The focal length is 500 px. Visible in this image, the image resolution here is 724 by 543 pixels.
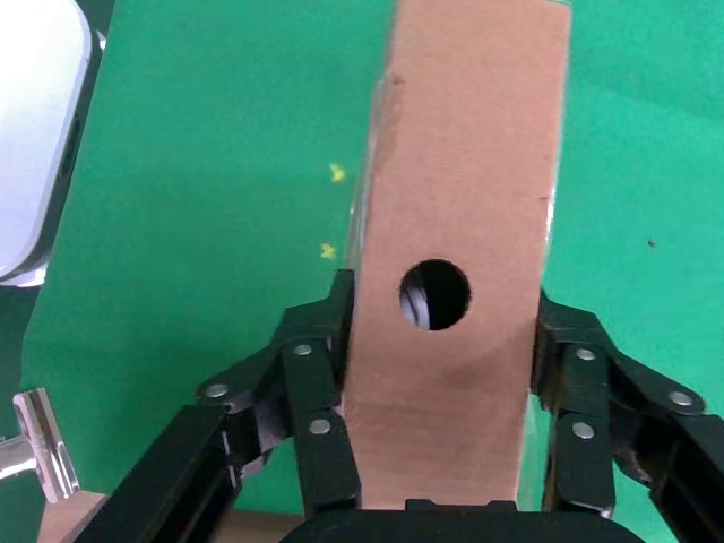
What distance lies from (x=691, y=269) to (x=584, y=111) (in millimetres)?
171

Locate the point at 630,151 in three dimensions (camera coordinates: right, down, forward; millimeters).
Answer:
(239, -107, 418)

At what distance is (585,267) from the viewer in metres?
0.41

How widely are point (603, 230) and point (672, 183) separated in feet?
0.26

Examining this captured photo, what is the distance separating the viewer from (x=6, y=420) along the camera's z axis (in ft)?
1.36

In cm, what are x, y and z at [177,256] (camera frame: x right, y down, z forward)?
(-13.8, -1.1, 38.6)

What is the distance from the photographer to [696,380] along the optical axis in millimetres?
408

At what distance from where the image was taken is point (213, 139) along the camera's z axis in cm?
39.4

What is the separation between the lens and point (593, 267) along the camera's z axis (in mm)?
411

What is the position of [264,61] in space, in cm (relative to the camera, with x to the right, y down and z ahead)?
(-7.6, -16.6, 40.0)

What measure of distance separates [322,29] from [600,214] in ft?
0.92

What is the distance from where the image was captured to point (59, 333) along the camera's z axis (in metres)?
0.37

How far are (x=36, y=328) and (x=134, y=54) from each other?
218 mm

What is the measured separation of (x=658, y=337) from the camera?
1.342ft

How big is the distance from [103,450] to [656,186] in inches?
19.42

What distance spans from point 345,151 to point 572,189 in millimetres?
198

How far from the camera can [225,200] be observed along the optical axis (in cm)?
39.1

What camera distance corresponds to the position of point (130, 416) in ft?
1.22
